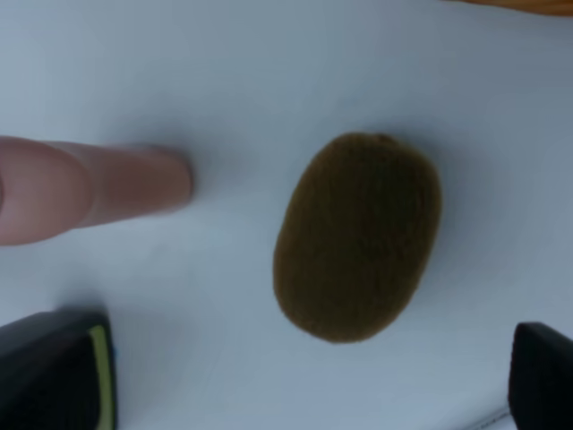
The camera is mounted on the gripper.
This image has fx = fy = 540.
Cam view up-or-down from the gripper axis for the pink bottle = up
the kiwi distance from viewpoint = 0.18 metres
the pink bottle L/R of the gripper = left
